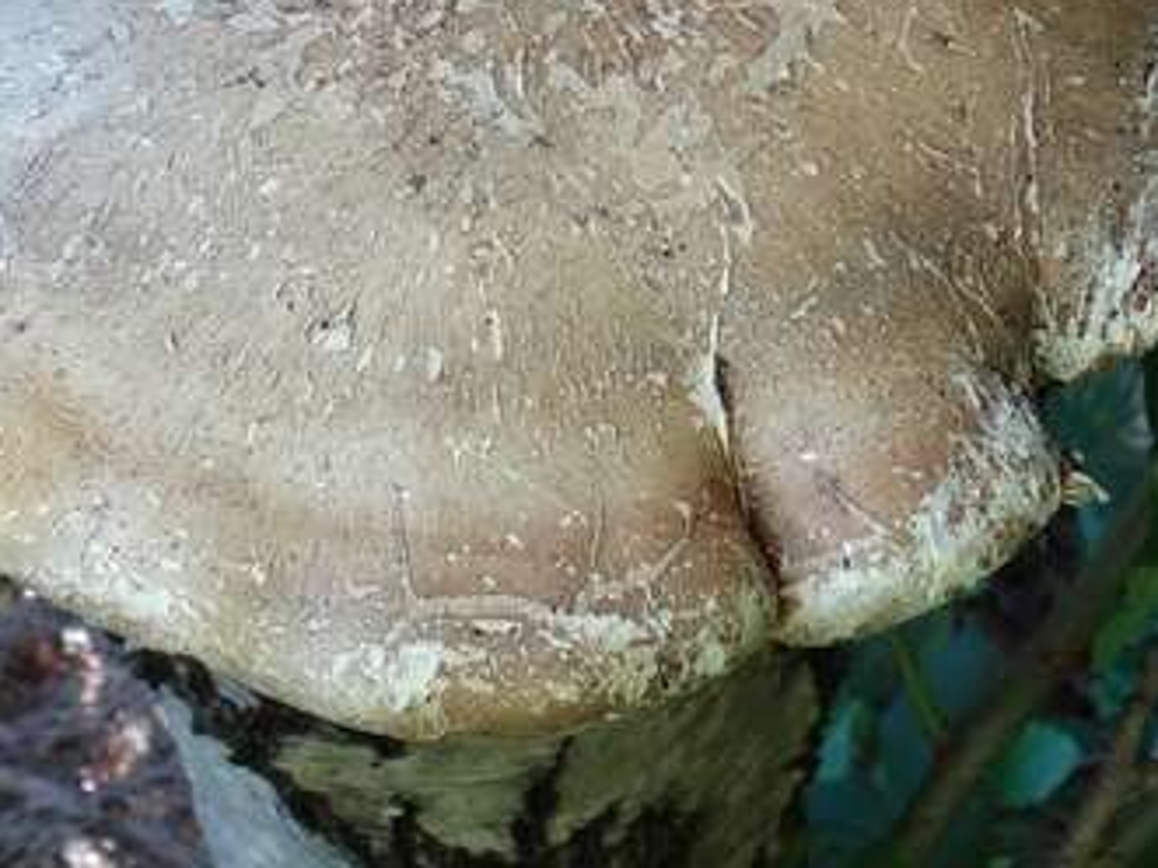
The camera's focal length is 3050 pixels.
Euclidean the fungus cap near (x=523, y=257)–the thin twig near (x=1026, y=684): 21.2 centimeters
